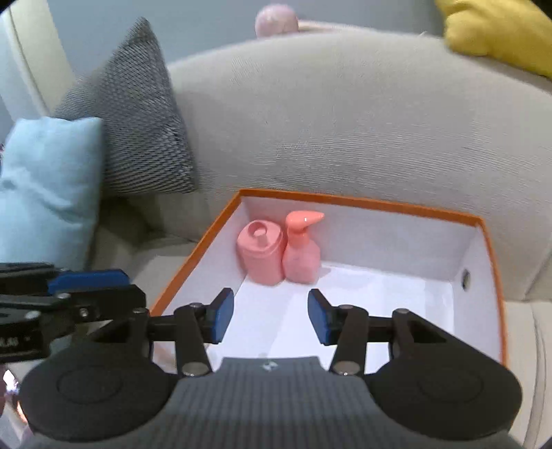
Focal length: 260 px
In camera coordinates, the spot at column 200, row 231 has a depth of 394 mm.
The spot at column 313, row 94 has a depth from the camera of 238 mm.
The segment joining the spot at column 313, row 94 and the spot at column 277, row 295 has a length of 234 mm.
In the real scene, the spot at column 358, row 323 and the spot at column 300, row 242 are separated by 202 mm, point to point.
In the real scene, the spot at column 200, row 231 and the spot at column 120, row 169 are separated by 160 mm, point to point.
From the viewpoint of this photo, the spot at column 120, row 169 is 320 mm away.
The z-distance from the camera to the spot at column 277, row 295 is 309 mm.
